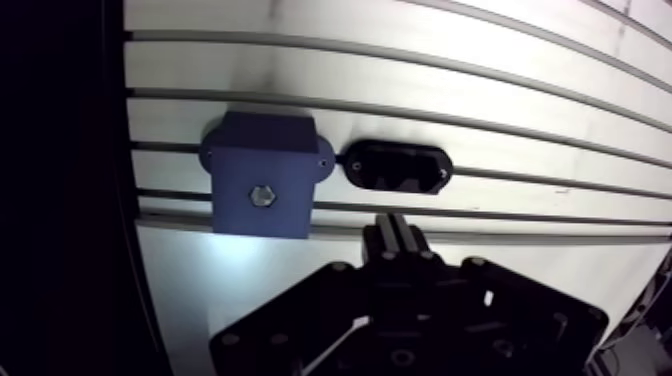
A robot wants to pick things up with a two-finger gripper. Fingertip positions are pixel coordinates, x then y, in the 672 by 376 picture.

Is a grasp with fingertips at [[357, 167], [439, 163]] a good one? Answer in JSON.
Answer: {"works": false, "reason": "too_narrow"}

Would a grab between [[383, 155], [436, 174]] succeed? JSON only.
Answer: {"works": false, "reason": "too_narrow"}

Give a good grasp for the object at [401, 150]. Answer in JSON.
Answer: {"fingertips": [[389, 200], [413, 125]]}

